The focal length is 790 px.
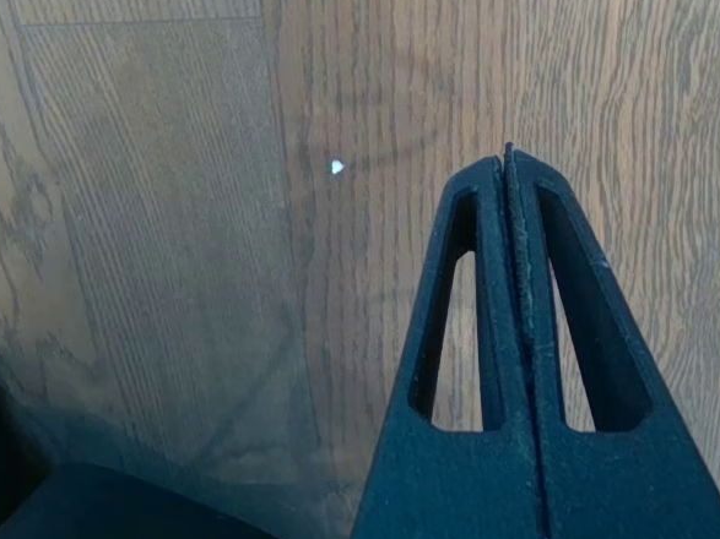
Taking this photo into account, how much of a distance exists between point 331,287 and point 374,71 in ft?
0.435

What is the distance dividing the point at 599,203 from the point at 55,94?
30.0 centimetres

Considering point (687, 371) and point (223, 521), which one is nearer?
point (687, 371)

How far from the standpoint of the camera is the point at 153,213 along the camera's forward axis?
0.459m

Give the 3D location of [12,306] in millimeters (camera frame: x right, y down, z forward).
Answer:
(-209, 20, 500)

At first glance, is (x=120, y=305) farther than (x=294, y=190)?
Yes

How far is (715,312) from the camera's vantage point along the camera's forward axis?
1.496 ft

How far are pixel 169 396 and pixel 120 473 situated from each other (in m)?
0.053

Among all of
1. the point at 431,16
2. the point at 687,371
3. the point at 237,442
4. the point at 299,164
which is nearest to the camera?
the point at 431,16

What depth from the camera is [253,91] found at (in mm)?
418

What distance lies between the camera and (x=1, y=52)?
1.383 feet

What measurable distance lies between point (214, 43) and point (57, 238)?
0.154 metres

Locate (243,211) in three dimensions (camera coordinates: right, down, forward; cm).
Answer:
(-6.6, -3.5, 45.2)

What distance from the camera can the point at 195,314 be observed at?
0.489 meters

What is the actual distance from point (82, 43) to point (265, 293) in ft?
0.556

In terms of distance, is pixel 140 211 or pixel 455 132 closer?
pixel 455 132

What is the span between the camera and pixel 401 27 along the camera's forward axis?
39.3 cm

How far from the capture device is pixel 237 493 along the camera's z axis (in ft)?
1.822

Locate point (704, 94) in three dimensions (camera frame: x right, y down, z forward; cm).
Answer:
(18.1, -9.3, 39.5)

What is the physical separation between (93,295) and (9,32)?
0.517 feet

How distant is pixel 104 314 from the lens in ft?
1.627

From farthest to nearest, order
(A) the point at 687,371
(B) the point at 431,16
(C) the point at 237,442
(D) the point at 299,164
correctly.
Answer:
(C) the point at 237,442
(A) the point at 687,371
(D) the point at 299,164
(B) the point at 431,16

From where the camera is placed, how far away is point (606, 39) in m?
0.386
